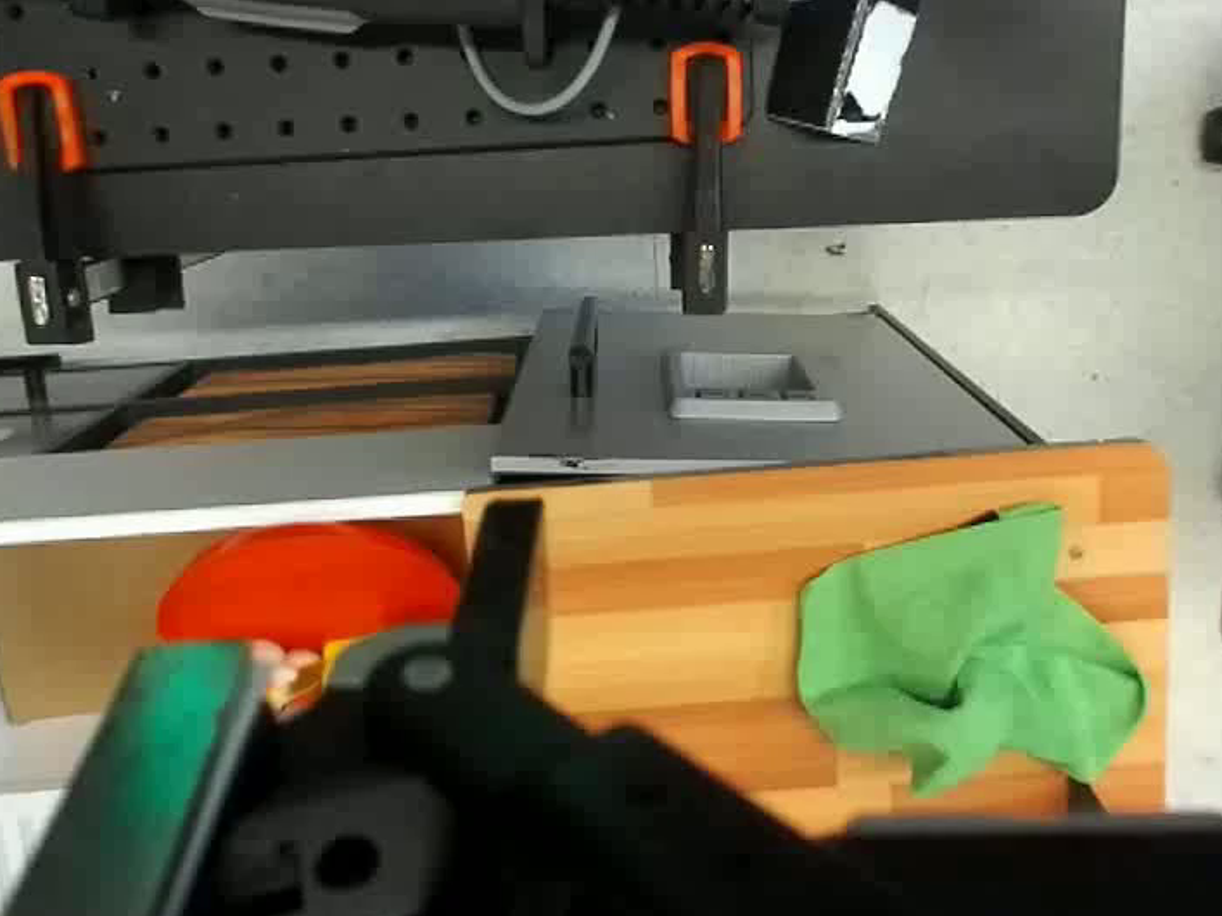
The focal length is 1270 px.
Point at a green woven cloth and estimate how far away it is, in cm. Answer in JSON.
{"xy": [961, 667], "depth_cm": 66.1}
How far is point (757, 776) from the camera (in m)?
0.740
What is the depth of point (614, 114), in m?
0.598
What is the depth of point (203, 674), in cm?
11.1
